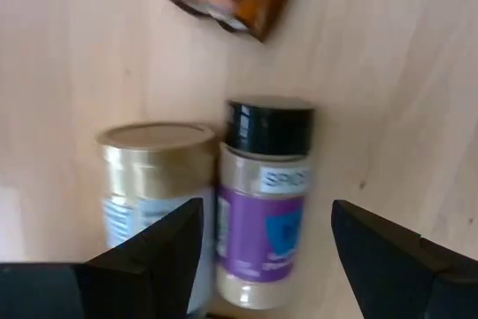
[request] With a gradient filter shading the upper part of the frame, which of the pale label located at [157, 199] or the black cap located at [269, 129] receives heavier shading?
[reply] the black cap
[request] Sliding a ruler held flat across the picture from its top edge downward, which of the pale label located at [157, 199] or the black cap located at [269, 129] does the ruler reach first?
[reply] the black cap
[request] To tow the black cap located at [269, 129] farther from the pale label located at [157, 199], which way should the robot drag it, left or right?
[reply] right
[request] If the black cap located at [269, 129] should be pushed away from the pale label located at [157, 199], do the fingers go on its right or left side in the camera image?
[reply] left
